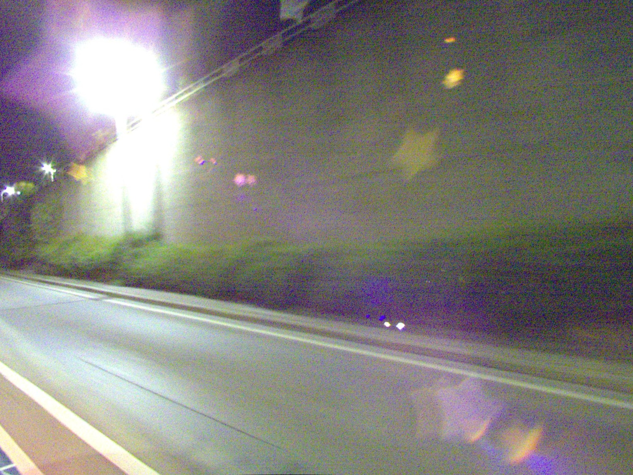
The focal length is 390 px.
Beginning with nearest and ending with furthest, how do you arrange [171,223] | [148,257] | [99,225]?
[148,257] → [171,223] → [99,225]

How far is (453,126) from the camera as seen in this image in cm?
664

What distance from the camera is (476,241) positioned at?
5.37 meters

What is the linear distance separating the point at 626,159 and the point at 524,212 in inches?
55.3

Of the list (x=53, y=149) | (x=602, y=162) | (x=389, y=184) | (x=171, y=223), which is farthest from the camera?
(x=53, y=149)

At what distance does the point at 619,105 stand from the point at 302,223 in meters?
5.49

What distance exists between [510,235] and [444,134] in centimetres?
218

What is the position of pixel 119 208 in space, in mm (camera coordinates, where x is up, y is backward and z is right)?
(1030, -14120, -7292)

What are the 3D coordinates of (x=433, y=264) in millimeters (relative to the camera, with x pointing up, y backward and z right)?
(-369, -5658, 1629)

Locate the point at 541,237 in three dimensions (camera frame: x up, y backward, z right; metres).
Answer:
(0.00, -5.05, 2.75)

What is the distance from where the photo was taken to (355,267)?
6352 mm

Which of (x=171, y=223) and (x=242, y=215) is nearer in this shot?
(x=242, y=215)

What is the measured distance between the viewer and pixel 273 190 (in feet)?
30.0

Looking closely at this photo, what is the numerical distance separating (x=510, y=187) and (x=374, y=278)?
246 centimetres

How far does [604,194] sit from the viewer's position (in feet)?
17.7

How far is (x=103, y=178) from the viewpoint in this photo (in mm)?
14909

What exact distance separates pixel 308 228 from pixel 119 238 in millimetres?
6678

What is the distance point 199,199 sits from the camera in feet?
35.8

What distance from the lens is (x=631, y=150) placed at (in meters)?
5.33

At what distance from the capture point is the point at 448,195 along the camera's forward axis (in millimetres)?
6696

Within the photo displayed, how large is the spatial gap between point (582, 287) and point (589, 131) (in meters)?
2.22

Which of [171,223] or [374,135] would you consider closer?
[374,135]

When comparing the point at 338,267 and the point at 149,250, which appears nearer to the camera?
the point at 338,267
